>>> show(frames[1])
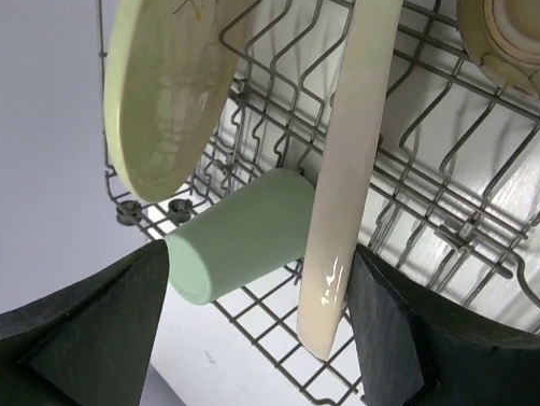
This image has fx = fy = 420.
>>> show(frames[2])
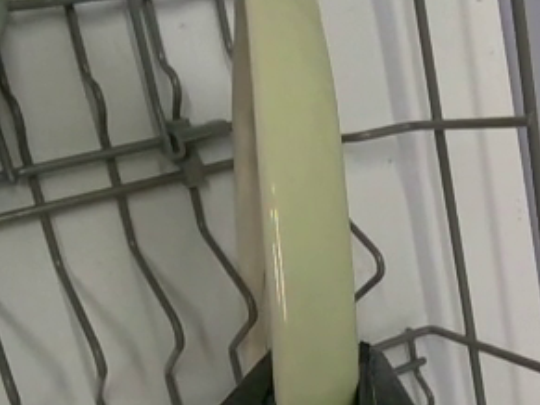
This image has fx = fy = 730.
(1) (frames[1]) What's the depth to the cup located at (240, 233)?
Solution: 12.8 inches
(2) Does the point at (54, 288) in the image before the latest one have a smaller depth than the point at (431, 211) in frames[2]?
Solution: No
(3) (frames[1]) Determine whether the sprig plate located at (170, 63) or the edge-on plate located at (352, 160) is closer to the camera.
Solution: The edge-on plate
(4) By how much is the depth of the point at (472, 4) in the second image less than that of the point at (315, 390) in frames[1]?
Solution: 6.2 inches
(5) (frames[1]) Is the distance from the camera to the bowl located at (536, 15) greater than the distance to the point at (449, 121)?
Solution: No
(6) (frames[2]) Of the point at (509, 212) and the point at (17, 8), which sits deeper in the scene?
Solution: The point at (509, 212)
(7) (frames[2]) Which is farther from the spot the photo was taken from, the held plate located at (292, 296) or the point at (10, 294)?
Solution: The point at (10, 294)
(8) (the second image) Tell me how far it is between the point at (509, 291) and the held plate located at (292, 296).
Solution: 11.8 inches
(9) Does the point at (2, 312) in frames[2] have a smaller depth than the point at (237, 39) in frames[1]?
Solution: Yes
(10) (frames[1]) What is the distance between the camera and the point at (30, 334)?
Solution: 2.8 inches
